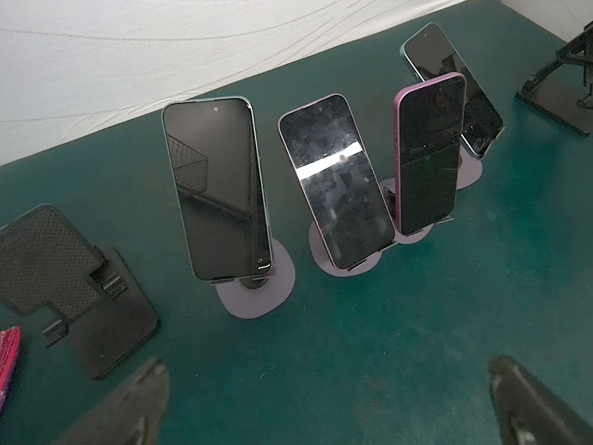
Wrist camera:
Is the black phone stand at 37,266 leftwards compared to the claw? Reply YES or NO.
YES
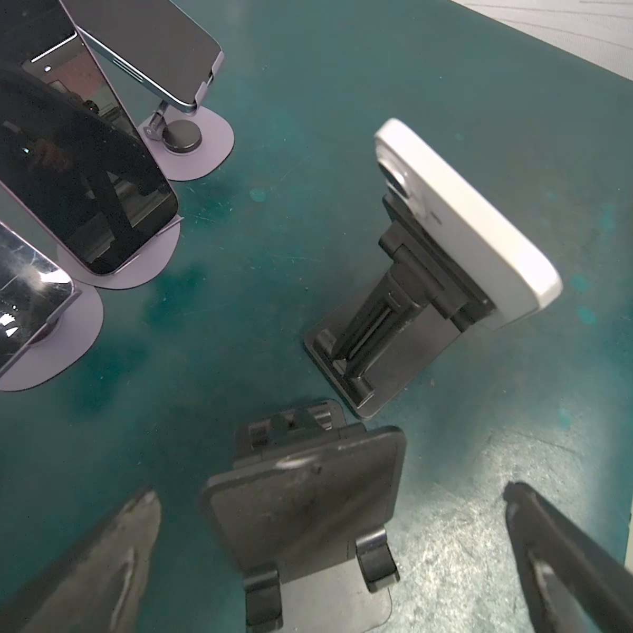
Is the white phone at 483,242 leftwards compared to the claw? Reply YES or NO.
NO
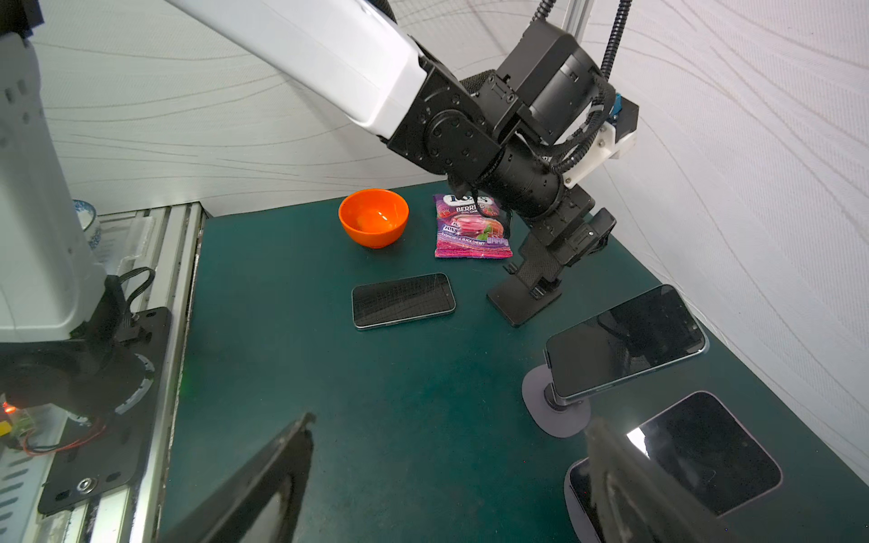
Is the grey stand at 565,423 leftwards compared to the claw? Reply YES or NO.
NO
